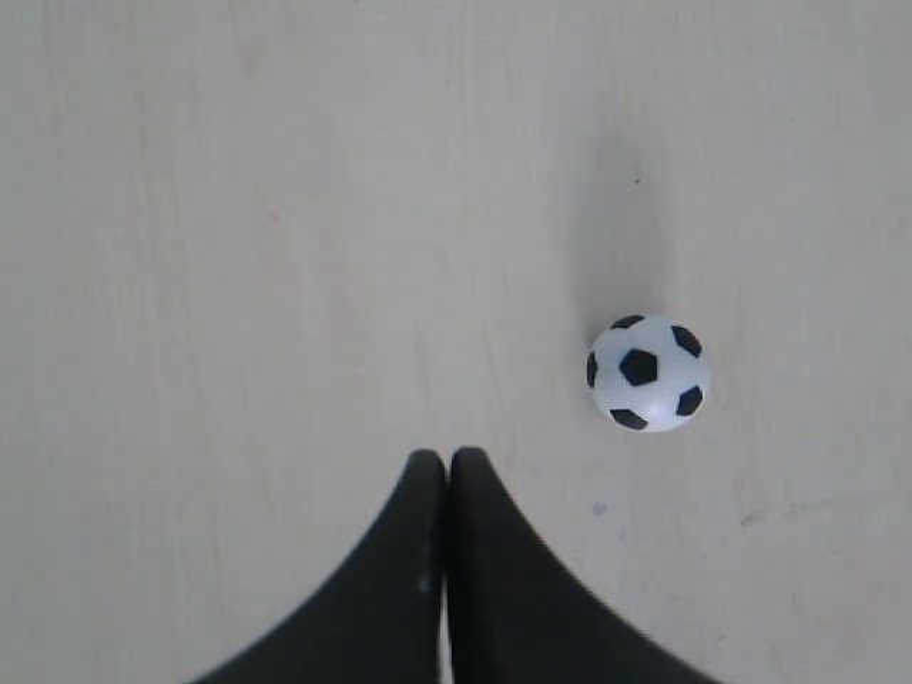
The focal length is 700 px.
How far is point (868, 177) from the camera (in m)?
0.244
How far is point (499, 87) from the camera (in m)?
0.230
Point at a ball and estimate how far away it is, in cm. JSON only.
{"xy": [650, 372], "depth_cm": 19.7}
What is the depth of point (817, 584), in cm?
23.7
